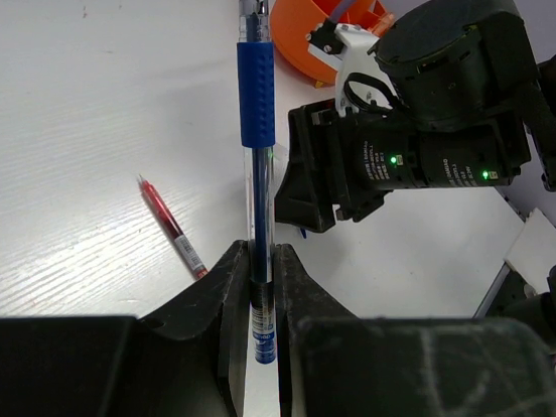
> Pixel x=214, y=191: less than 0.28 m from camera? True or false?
false
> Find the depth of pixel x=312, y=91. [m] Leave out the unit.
0.521
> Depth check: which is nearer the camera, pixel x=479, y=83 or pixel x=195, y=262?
pixel x=479, y=83
